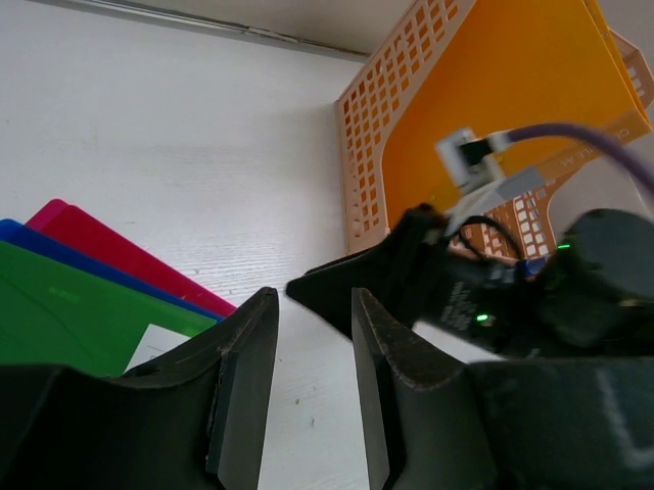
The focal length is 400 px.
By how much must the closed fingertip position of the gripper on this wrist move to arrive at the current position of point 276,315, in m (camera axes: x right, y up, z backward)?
(-0.014, -0.008, -0.001)

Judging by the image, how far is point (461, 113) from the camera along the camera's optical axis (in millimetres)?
403

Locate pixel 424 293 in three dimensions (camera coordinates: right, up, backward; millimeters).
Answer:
(61, -27, -257)

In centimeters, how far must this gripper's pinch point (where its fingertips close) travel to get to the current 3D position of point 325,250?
35.4

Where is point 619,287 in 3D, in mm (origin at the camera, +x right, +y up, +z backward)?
(134, -17, -183)

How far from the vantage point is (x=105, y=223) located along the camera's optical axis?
388mm

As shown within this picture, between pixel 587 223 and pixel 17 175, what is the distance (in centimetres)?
45.4

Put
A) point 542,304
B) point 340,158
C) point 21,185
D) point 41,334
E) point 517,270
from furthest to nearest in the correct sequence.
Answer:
1. point 340,158
2. point 21,185
3. point 41,334
4. point 517,270
5. point 542,304

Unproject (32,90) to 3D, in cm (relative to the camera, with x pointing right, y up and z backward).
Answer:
(-30.0, 16.2, -39.9)

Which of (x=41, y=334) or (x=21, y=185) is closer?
(x=41, y=334)

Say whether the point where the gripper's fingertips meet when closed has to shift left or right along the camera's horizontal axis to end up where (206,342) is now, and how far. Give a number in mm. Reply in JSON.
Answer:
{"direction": "left", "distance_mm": 22}

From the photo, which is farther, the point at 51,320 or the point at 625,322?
the point at 51,320

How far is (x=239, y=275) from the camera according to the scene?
0.436 metres

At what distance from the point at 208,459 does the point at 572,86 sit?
0.366 metres

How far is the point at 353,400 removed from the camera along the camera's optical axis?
45.1 centimetres

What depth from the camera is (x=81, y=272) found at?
346 mm

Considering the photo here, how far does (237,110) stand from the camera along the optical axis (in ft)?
1.687

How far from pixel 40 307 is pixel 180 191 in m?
0.175

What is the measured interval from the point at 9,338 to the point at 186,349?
0.316 metres

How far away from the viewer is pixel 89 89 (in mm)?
428

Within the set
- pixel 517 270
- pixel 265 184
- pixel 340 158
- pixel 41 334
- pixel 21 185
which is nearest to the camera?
pixel 517 270

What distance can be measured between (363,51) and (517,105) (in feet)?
1.345

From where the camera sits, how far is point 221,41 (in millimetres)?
542

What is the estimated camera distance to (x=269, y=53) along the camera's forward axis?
22.75 inches

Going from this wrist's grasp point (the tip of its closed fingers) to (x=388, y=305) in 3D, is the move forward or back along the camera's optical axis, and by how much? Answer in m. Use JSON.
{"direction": "forward", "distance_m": 0.119}

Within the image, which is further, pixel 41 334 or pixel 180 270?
pixel 180 270
